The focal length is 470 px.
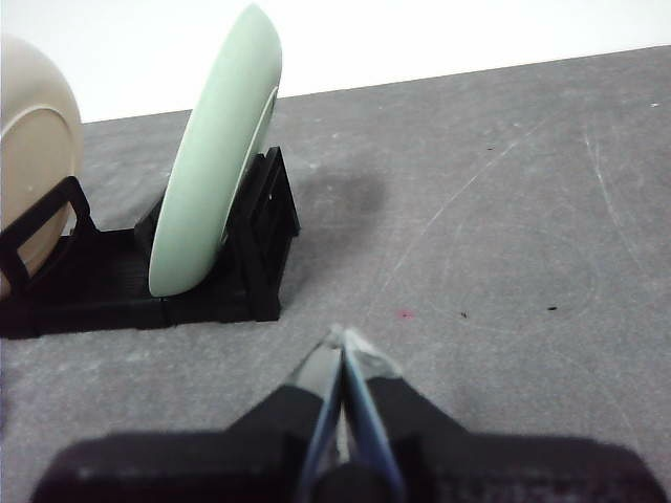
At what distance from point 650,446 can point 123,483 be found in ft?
0.765

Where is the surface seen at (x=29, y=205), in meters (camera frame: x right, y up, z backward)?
(-0.227, 0.032, -0.343)

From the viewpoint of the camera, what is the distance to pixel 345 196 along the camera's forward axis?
44.7 centimetres

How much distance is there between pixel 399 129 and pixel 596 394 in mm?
396

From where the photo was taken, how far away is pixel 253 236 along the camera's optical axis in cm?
28.5

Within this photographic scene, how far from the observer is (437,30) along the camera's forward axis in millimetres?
674

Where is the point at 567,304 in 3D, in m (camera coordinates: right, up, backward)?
(0.136, -0.033, -0.288)

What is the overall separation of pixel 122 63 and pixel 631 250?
0.729 metres

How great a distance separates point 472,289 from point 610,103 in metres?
0.354

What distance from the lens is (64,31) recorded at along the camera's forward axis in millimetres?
704

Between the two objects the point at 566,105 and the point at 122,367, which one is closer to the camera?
the point at 122,367

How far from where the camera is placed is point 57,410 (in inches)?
11.07

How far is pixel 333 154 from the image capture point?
534 millimetres

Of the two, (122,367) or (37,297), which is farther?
(37,297)

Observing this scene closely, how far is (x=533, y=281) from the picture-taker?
31.0 cm

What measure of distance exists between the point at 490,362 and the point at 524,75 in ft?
1.690

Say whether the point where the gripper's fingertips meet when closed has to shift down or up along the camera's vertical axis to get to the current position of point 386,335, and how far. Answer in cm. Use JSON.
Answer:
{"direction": "down", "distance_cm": 2.7}

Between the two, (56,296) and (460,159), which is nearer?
(56,296)

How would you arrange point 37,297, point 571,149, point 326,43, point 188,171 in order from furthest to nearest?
point 326,43 > point 571,149 > point 37,297 > point 188,171

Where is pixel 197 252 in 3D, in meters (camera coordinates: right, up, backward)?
(-0.080, -0.001, -0.258)

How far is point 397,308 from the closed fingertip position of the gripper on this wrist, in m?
0.179

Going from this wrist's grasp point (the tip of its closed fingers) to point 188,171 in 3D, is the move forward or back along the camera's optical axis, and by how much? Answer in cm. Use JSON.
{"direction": "forward", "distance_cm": 9.1}

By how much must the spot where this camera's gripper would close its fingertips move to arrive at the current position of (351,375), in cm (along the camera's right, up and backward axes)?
(0.2, -0.2, 2.9)

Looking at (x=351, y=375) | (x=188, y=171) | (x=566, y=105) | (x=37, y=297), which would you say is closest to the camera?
(x=351, y=375)

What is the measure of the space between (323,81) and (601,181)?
45.7 centimetres

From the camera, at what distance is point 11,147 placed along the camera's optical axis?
0.979 feet

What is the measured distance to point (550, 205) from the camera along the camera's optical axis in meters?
0.378
